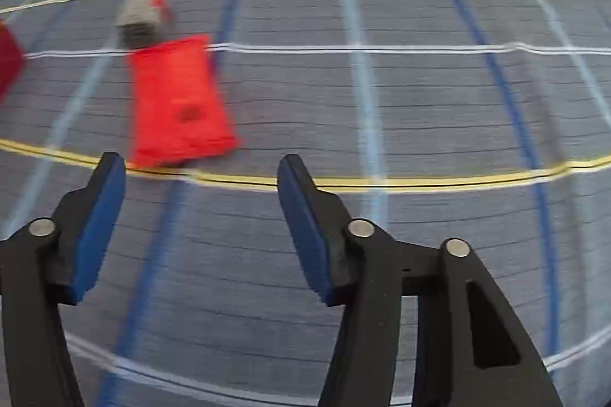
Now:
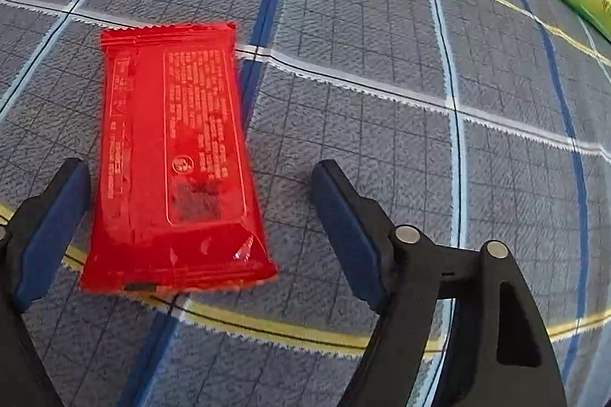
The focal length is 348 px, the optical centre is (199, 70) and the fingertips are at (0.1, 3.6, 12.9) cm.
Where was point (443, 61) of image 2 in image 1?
[353, 24]
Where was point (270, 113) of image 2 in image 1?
[233, 73]
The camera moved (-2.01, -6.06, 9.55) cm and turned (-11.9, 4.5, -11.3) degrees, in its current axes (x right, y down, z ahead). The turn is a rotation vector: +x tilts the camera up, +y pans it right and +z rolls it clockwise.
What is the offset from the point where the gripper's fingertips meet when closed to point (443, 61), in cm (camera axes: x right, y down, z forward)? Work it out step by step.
Same point in image 1: (353, 24)
Lens distortion: too large to triangulate
Depth ~ 15.0 cm
Right of the camera ~ 12.9 cm
Down from the camera ~ -0.5 cm
Offset = (right, down, depth) - fingertips = (12.9, -0.5, 15.0) - (0.1, 3.6, 12.9) = (12.8, -4.1, 2.1) cm
If I closed now, would that point be between the fingertips? no
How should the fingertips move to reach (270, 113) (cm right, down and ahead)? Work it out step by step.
Same point in image 1: (233, 73)
Lens distortion: small
With the camera's turn undone = (233, 73) rotated by (11.9, -4.5, 11.3) degrees = (212, 4)
Parallax in y = 4 - 113 = -109 px
Pixels from centre = 4 - 70 = -66 px
Depth = (focal length * move down - pixels from centre * move ahead) / parallax = (348 * (-6.06) - (-66) * 9.55) / (-109) = (-2108.88 - (-630.3)) / (-109) = -1478.58 / (-109) = 13.6 cm
Right of the camera = (x - centre x) * depth / focal length = (270 - 199) * 13.6 / 348 = 2.8 cm
Down from the camera = (y - centre y) * depth / focal length = (113 - 70) * 13.6 / 348 = 1.7 cm
Offset = (right, down, depth) - fingertips = (2.8, 1.7, 13.6) - (0.1, 3.6, 12.9) = (2.7, -1.9, 0.7) cm
If I closed now, would that point be between the fingertips? maybe
